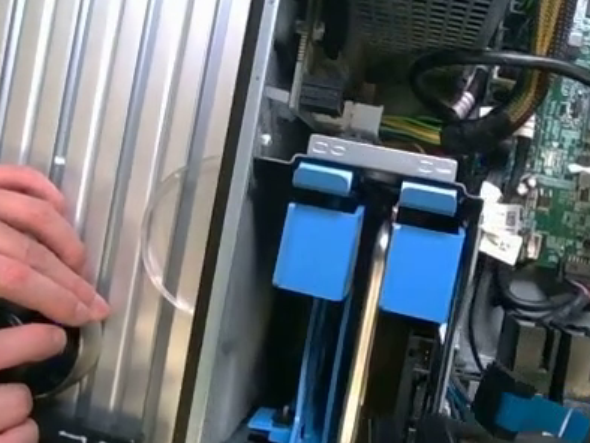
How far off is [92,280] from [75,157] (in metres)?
0.074

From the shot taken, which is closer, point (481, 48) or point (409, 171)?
point (409, 171)

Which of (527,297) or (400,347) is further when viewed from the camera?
(527,297)

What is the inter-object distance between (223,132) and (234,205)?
19.2 cm

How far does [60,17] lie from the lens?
14.55 inches

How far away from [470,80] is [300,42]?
14.7cm

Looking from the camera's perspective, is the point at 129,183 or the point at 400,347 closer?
the point at 400,347

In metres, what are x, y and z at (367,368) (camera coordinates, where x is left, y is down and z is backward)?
(-0.023, 0.046, -0.182)

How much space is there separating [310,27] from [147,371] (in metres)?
0.247

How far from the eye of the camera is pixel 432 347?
0.177 m

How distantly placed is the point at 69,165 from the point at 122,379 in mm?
132

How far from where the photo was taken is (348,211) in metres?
0.181

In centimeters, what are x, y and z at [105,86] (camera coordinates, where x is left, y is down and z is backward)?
(11.3, -8.2, -36.9)

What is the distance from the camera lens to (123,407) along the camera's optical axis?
367 millimetres

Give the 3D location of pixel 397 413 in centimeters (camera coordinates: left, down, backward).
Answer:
(-3.1, 5.9, -17.8)

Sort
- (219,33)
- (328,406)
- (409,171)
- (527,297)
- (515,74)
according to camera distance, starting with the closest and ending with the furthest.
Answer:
(409,171) < (328,406) < (515,74) < (527,297) < (219,33)

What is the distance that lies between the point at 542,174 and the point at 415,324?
16.0 cm

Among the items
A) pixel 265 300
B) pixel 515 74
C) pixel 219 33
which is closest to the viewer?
pixel 265 300

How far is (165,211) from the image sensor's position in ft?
1.181

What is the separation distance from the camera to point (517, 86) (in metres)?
0.228

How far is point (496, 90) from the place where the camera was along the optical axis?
29.2 cm

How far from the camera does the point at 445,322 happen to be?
17.7 cm

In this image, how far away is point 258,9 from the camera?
0.545 feet
